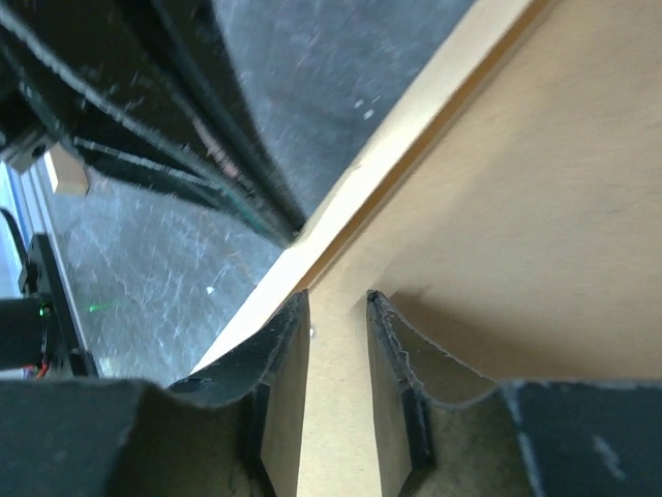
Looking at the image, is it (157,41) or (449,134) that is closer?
(157,41)

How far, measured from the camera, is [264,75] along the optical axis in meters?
0.22

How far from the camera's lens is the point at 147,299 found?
298 millimetres

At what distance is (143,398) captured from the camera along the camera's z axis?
35 millimetres

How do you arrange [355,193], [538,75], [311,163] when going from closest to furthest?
[538,75] → [355,193] → [311,163]

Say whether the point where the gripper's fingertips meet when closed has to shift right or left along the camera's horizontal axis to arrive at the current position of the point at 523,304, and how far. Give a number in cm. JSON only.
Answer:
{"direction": "right", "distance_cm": 5.1}

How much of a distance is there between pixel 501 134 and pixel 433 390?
0.09 m

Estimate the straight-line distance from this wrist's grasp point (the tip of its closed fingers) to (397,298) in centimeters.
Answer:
2.0

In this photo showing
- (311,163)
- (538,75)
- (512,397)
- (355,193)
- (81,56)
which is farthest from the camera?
(311,163)

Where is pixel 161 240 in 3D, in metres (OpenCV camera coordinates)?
(-0.108, -0.005, 0.288)

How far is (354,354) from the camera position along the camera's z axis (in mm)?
163

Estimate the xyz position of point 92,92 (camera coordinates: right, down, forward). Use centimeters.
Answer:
(-5.7, -3.7, 10.7)

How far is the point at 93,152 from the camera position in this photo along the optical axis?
15.7 centimetres

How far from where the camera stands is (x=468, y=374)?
7.9 cm

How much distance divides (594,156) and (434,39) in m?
0.07

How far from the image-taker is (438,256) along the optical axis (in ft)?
0.46

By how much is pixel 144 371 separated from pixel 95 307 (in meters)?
0.10

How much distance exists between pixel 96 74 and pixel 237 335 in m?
0.12

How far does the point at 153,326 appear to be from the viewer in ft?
0.95

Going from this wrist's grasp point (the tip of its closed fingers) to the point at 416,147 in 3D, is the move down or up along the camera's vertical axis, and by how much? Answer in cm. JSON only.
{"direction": "up", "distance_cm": 4.9}

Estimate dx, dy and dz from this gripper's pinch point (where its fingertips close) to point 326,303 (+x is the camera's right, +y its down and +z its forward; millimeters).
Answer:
(-4, 4, 24)

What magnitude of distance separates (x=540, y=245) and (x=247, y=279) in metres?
0.14

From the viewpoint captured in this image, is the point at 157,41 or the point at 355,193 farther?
the point at 355,193

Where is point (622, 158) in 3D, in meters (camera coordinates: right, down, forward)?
(0.074, -0.023, 0.110)

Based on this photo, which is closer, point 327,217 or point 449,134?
point 449,134

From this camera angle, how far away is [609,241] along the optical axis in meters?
0.11

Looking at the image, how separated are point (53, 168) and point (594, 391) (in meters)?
0.43
